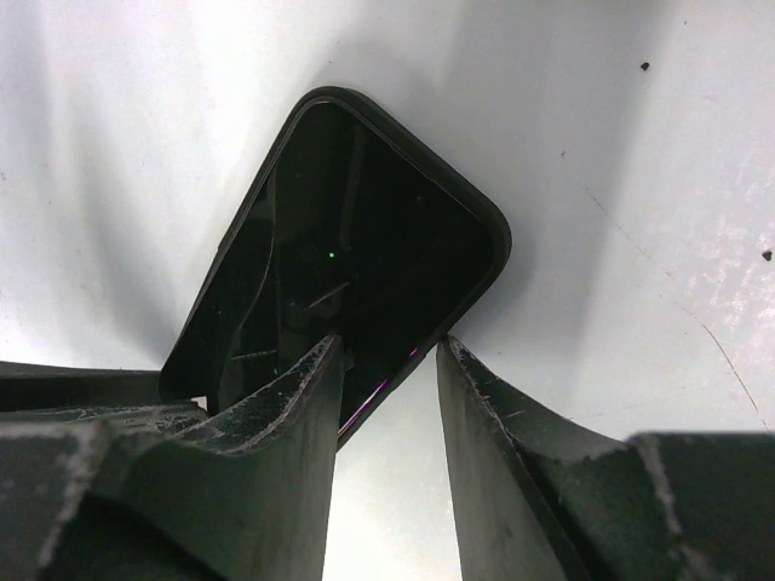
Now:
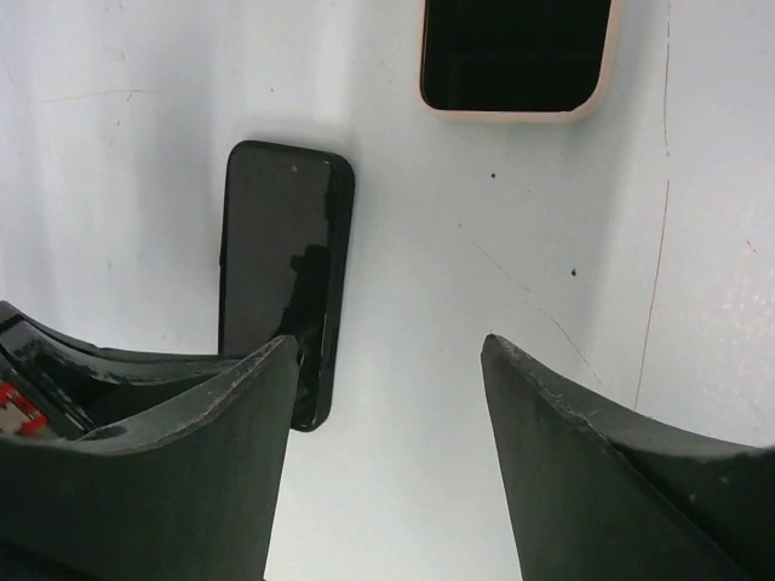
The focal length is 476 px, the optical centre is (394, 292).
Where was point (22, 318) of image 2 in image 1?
moved
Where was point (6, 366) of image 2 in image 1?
moved
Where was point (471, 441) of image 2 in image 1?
hidden
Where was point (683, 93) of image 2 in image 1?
out of view
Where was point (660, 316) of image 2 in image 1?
out of view
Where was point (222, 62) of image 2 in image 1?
out of view
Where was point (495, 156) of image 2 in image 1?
[649, 31]
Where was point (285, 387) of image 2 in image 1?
on the gripper
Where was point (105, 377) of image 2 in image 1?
moved
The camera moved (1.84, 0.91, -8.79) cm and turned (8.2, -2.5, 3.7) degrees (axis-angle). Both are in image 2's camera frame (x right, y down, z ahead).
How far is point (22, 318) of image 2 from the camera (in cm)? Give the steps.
Match in image 1: it moved, so can't triangulate
Depth ≈ 17.8 cm
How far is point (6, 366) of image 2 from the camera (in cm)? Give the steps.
Match in image 1: it moved, so can't triangulate
Depth ≈ 15.5 cm
